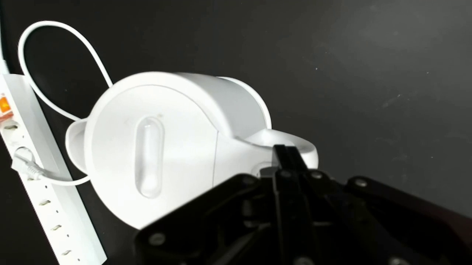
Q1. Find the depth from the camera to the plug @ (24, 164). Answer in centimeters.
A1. Maybe 38.7 cm.

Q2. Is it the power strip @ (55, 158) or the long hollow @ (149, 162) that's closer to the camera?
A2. That's the long hollow.

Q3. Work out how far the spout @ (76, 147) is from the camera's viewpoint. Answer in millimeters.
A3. About 216 mm.

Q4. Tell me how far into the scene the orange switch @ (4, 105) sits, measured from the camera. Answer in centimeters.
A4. Close to 40.0 cm.

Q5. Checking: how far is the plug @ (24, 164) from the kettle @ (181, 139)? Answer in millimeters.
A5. I get 336 mm.

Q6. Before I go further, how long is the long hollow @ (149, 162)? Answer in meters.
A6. 0.060 m.

